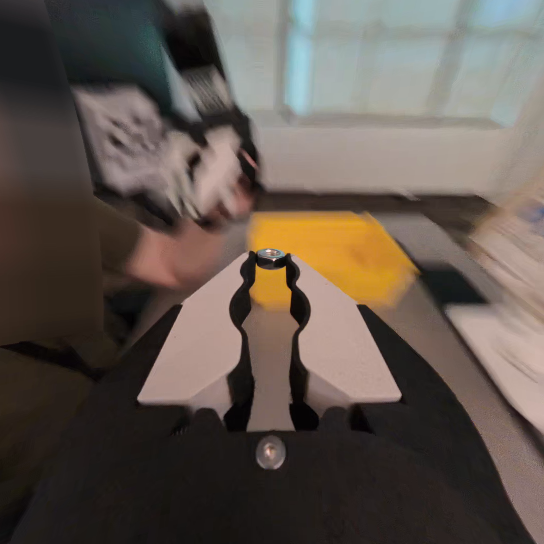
more remote of the point at <316, 298> and the point at <242, 219>:
The point at <242, 219>
more distant of the point at <251, 5> / the point at <321, 390>:
The point at <251, 5>
depth reading for the point at <298, 116>:
266.8 centimeters
range to the point at <416, 185>:
298.8 centimeters
camera depth of the point at <208, 372>:
6.9 centimeters
distance between the point at <321, 390> and the point at <298, 116>:
309.0 centimeters
